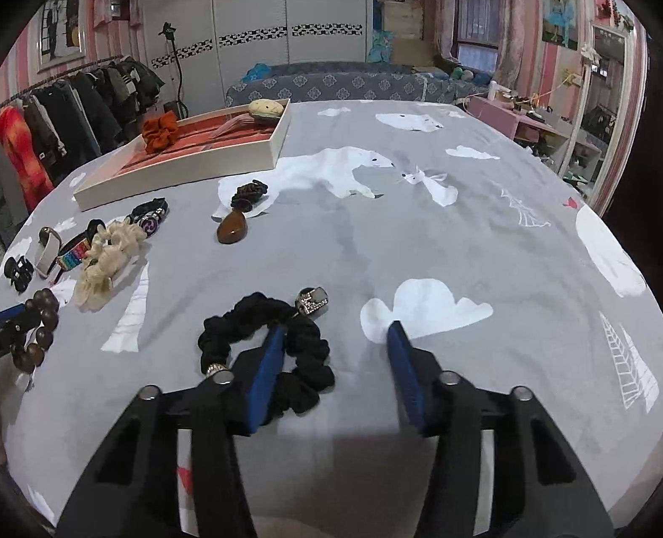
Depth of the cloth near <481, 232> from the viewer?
It's 0.178 meters away.
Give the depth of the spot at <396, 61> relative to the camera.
Its depth is about 2.648 meters.
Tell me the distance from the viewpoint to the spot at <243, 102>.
Estimated at 1.290 meters.
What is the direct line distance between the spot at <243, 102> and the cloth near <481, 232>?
They're about 1.627 meters apart.
